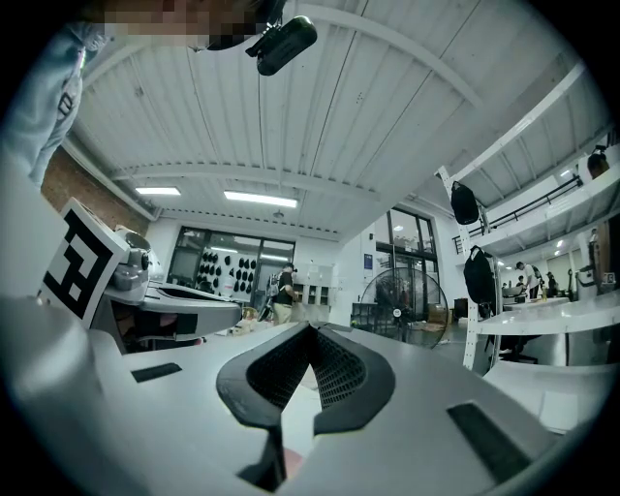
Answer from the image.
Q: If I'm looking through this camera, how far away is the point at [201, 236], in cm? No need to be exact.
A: about 362 cm
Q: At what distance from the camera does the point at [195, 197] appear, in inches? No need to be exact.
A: about 108 in
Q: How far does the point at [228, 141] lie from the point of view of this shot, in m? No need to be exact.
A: about 1.53 m
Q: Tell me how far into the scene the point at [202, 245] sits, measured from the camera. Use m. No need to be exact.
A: about 3.56 m
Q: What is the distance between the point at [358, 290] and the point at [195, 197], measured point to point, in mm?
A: about 4682 mm
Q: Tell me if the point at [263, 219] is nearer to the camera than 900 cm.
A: yes
